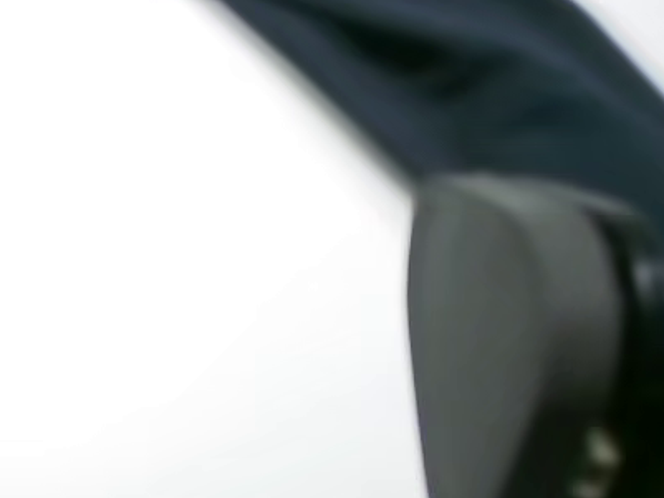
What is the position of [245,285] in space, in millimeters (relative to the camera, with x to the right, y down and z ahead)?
(-20, 8, 205)

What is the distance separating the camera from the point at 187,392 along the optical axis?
0.191 metres

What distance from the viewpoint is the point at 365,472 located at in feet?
0.648

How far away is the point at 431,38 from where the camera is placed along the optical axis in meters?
0.249

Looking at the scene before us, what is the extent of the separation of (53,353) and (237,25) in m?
0.099

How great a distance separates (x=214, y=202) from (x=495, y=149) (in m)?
0.079

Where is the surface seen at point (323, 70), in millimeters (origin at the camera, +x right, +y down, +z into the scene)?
(-3, -45, 236)

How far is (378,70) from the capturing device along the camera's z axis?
24.3 cm

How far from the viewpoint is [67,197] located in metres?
0.199

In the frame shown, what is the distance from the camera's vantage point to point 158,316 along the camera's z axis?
0.195 meters

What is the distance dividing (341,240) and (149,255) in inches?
1.82

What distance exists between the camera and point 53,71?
8.26 inches

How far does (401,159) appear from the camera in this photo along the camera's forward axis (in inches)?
9.13

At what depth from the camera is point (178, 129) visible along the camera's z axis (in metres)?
0.214

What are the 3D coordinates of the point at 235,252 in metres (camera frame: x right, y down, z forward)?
(-0.023, 0.001, 0.207)
